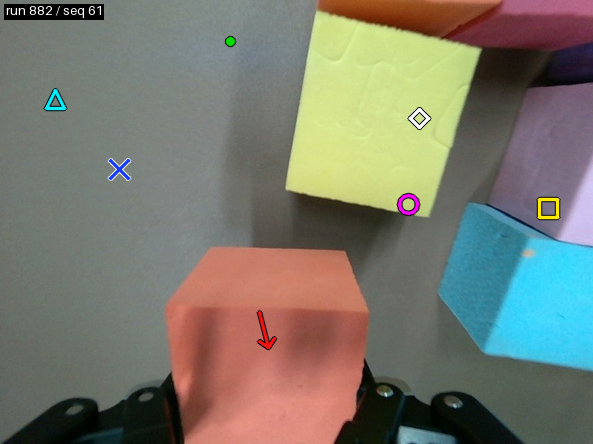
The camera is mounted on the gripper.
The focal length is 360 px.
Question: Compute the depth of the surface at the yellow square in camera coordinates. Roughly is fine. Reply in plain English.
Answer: About 16cm from the camera.

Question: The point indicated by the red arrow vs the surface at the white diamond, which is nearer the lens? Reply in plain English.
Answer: The point indicated by the red arrow.

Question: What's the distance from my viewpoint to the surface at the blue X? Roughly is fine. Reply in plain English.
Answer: Close to 20cm.

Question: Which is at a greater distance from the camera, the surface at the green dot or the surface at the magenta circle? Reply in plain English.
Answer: The surface at the green dot lies farther out.

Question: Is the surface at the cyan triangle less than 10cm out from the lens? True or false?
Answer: false

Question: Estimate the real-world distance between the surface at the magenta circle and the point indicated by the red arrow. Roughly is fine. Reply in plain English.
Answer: Estimated: 8cm.

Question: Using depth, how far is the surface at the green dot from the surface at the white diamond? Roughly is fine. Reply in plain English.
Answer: Roughly 11cm.

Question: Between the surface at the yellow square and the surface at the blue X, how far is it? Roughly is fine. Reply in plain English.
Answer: 22cm

